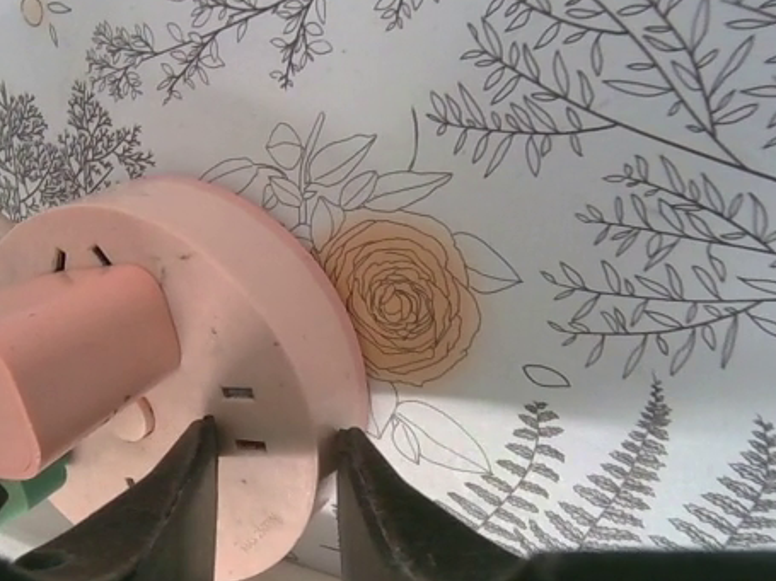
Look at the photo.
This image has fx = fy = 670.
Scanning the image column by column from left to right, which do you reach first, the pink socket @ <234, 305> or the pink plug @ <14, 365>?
The pink plug.
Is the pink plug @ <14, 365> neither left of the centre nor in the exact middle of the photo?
No.
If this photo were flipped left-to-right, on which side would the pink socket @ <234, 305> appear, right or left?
Right.
